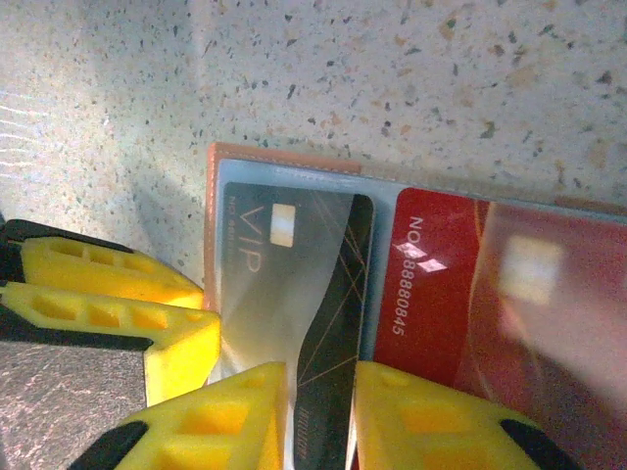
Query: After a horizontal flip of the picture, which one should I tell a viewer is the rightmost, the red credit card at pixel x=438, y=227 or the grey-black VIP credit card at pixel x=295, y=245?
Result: the grey-black VIP credit card
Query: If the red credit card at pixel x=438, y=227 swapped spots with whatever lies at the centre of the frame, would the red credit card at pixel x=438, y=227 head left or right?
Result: left
